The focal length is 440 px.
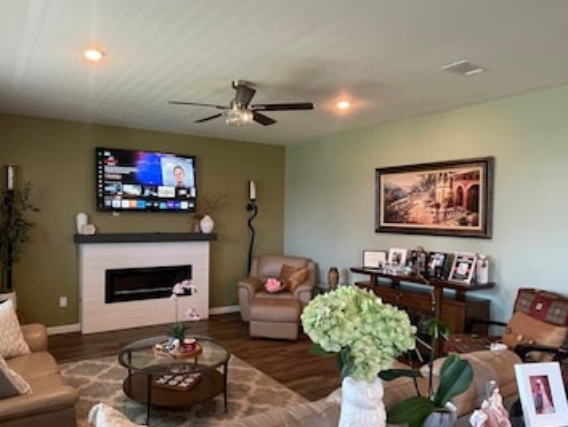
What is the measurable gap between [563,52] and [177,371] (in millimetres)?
3610

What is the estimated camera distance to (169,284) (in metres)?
5.90

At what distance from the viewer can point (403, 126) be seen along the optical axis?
17.9 feet

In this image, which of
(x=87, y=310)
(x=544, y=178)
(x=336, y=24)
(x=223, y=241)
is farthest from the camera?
(x=223, y=241)

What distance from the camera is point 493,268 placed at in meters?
4.68

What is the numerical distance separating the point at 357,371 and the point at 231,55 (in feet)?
8.32

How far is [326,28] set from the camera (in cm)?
277

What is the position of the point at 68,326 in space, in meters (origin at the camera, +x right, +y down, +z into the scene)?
(-2.78, 1.45, 5.22)

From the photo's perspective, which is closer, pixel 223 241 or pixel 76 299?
pixel 76 299

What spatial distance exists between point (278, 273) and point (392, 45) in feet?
12.5

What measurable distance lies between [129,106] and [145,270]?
2.22m

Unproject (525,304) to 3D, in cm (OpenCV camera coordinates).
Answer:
(203, 78, 404)

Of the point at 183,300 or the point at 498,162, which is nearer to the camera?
the point at 498,162

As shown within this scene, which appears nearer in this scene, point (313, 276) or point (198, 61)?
point (198, 61)

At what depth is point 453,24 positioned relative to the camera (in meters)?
2.82

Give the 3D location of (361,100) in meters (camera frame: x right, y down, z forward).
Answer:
(0.74, -1.13, 4.53)

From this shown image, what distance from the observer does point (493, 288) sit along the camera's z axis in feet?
15.3

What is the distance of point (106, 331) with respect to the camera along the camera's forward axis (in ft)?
17.4

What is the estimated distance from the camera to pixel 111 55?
310 cm

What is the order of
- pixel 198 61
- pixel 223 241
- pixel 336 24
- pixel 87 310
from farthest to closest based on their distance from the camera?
pixel 223 241
pixel 87 310
pixel 198 61
pixel 336 24

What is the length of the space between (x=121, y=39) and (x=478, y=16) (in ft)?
7.24

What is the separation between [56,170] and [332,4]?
163 inches

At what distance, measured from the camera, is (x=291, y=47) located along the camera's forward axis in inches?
120
